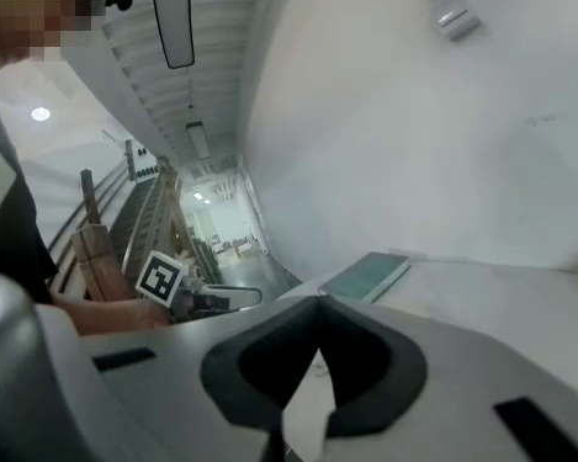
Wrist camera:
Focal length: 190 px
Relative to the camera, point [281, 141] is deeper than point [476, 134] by 106 cm.
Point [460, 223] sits 37 cm from the camera.
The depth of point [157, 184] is 229 cm.
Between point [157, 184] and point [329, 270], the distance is 248 cm.
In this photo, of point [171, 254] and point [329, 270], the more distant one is point [171, 254].
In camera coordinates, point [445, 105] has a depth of 28 cm.
